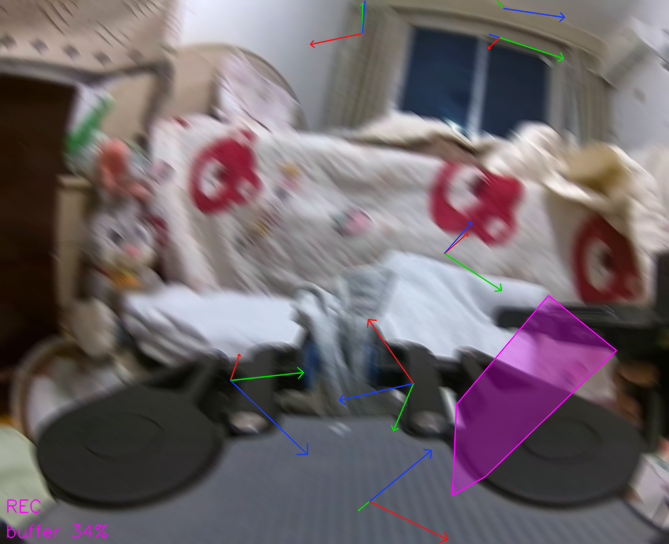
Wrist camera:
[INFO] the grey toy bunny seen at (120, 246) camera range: 22 in
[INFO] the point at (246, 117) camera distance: 47 in
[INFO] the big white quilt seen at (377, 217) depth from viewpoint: 25 in
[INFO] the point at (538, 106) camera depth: 78 in
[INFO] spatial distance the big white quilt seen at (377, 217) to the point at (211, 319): 16 in
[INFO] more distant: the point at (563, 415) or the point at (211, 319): The point at (211, 319)
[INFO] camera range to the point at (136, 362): 13 in
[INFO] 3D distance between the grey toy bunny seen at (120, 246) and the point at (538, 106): 113 in
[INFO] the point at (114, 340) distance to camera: 20 in
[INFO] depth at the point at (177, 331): 12 in
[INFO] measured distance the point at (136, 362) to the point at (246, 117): 45 in
